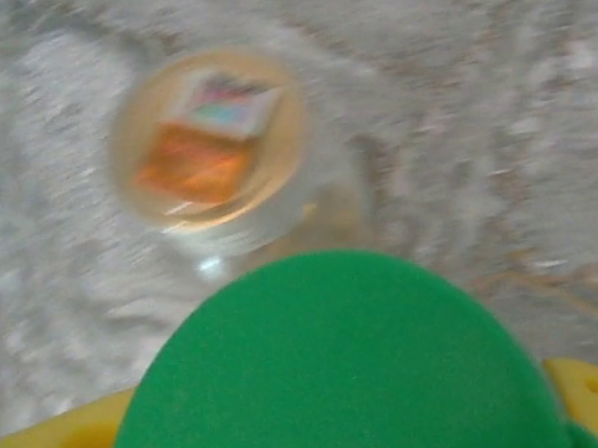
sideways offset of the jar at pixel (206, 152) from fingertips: 1.2 inches left
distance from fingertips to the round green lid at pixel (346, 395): 1.6 inches
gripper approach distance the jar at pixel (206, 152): 1.0 inches
